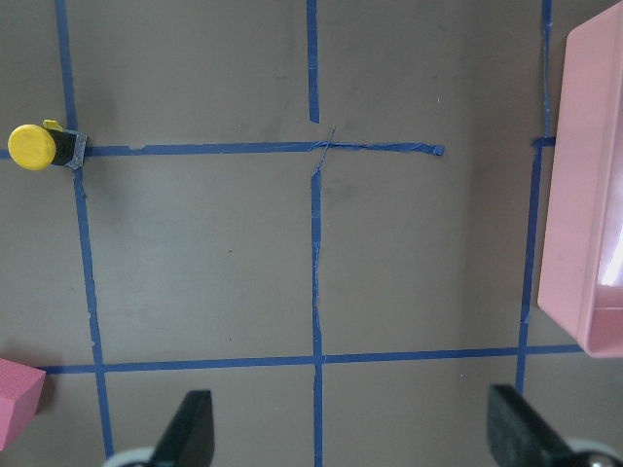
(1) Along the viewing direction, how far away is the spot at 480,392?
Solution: The depth is 20.7 inches.
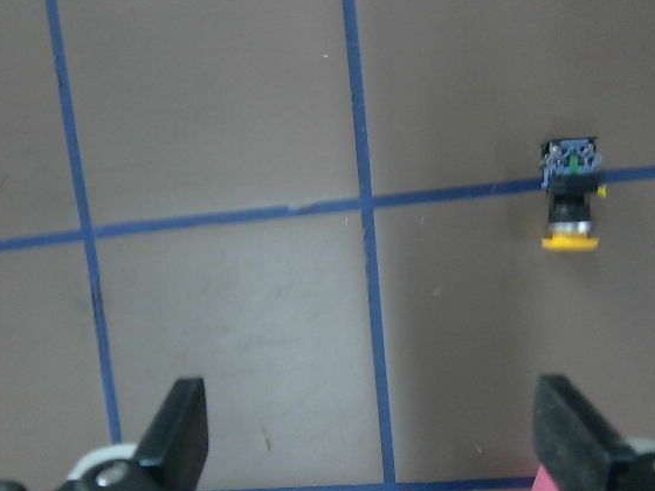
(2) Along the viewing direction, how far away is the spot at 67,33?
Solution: The depth is 17.3 inches.
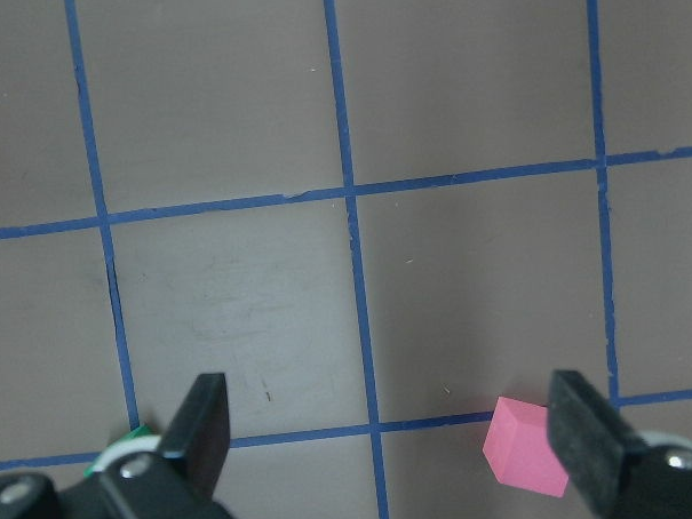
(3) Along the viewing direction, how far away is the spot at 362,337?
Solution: The depth is 20.6 inches.
